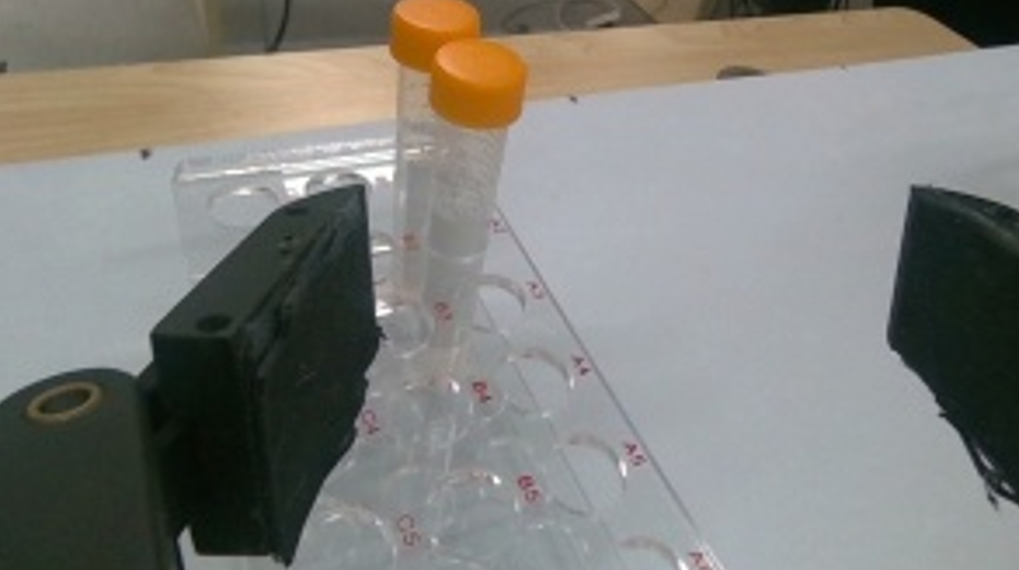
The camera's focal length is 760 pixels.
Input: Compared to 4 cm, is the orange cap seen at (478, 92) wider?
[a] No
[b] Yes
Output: [a]
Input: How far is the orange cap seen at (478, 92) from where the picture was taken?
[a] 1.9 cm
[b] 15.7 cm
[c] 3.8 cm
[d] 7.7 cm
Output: [b]
